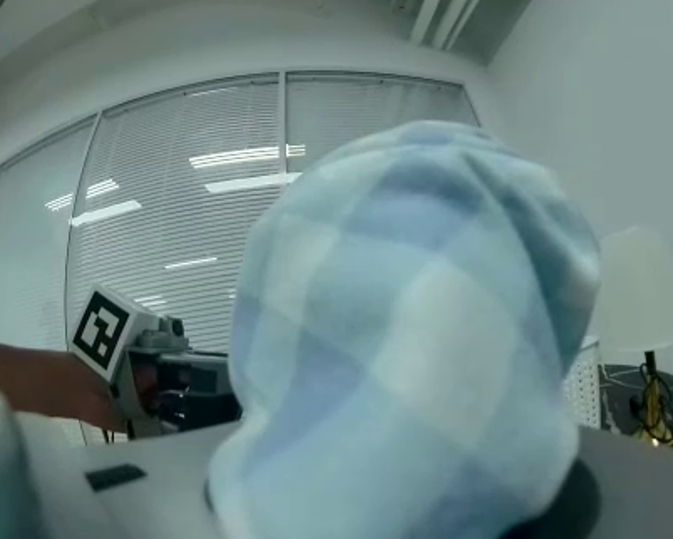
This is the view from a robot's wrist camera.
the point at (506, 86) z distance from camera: 1184 millimetres
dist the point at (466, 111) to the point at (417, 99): 315 millimetres
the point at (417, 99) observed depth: 1231 millimetres
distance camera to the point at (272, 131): 1122 millimetres
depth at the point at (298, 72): 1195 millimetres
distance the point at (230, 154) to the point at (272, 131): 218 millimetres
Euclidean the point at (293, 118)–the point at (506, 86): 1354 millimetres
